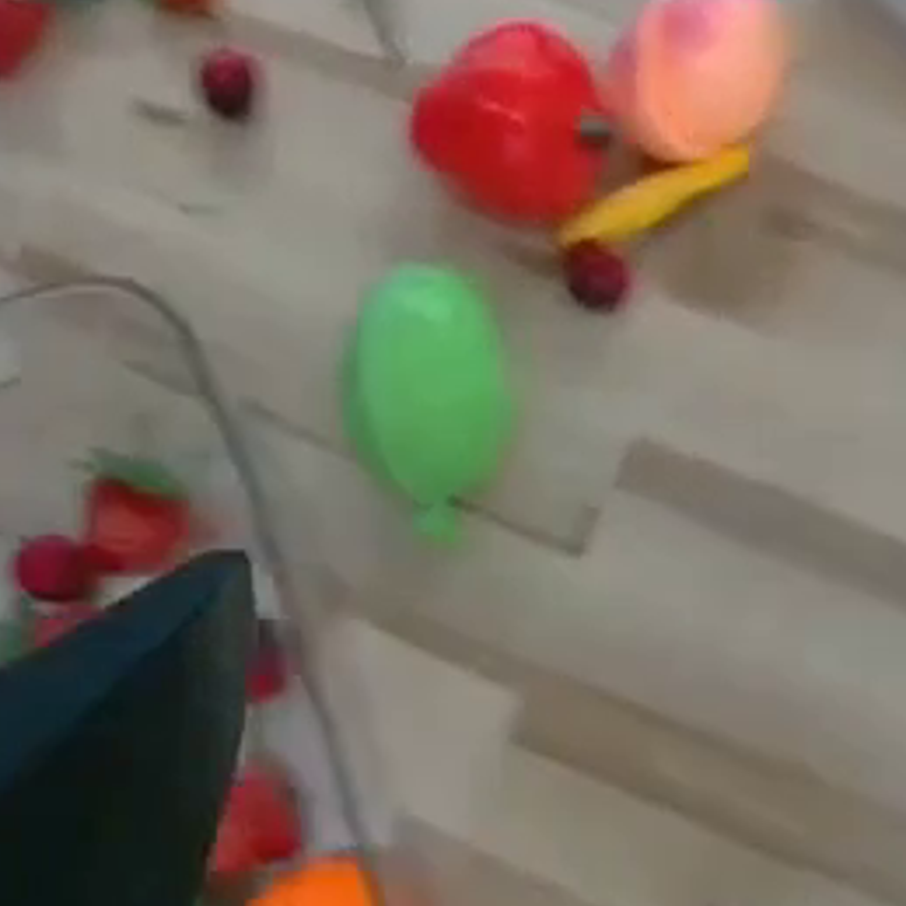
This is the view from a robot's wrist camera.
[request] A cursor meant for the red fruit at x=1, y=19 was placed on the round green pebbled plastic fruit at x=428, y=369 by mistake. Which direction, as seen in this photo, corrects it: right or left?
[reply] left
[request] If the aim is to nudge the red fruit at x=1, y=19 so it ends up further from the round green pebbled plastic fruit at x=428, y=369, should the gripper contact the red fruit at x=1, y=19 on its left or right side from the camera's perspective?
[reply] right
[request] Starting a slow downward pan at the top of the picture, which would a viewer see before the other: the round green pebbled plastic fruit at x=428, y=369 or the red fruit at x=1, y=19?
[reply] the red fruit
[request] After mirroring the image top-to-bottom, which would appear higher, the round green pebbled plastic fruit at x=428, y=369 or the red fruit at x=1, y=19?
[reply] the round green pebbled plastic fruit
